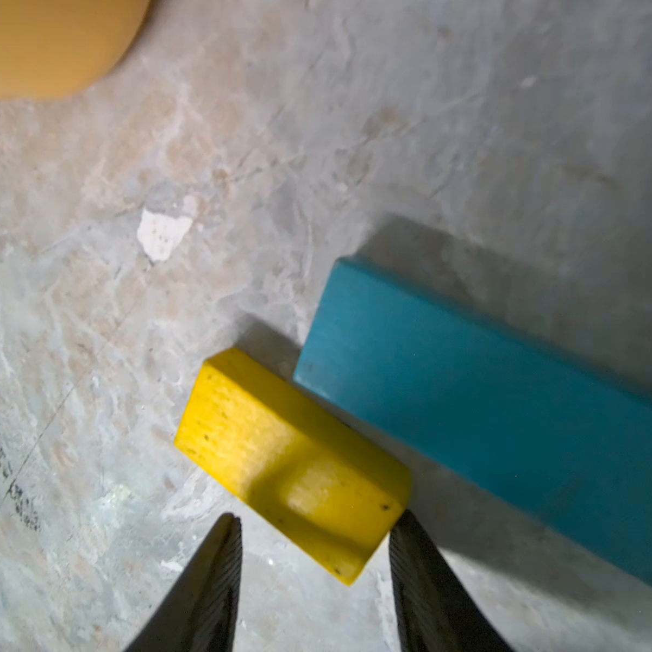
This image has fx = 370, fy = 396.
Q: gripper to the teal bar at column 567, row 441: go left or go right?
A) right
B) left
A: A) right
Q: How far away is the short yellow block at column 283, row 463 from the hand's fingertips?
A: 0.020m
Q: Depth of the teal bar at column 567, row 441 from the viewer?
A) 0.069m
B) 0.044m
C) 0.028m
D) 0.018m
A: A) 0.069m
